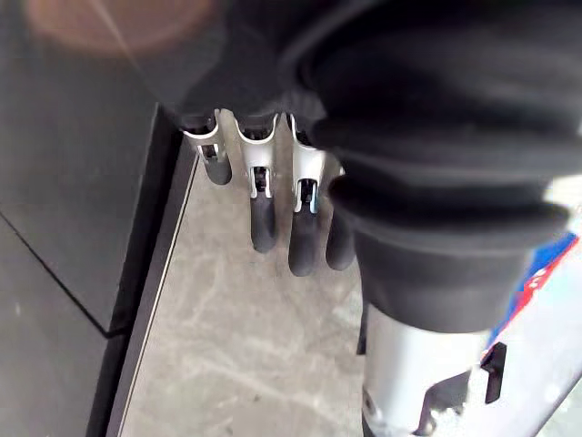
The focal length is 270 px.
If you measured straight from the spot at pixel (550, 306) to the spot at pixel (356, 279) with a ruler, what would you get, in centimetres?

7.4 centimetres

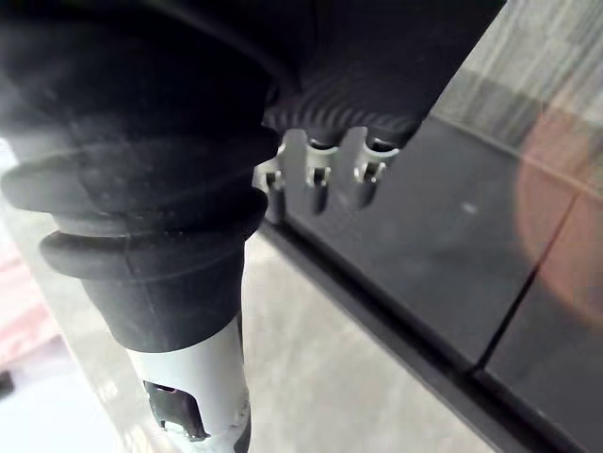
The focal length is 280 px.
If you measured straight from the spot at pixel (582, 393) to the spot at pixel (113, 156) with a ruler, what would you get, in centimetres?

35.5 centimetres

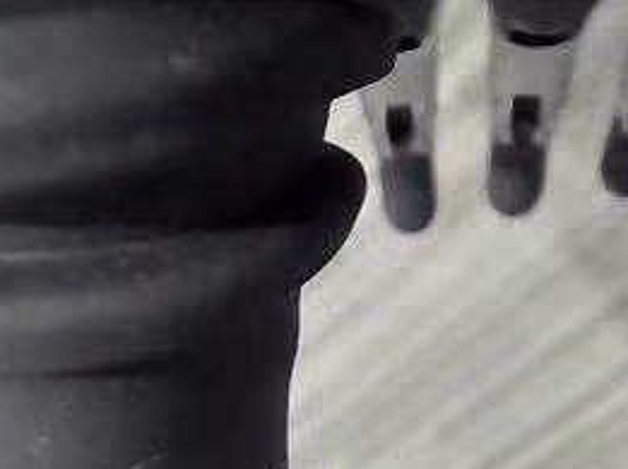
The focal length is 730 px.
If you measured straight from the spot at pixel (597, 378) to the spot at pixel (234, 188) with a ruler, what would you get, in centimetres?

56.5 centimetres

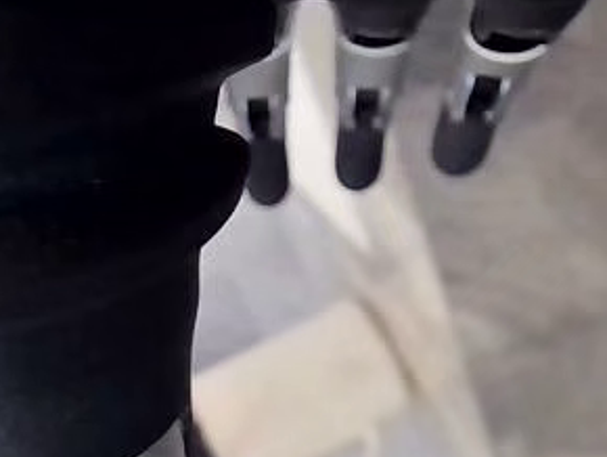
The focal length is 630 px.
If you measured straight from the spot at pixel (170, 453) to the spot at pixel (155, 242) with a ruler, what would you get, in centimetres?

3.5 centimetres

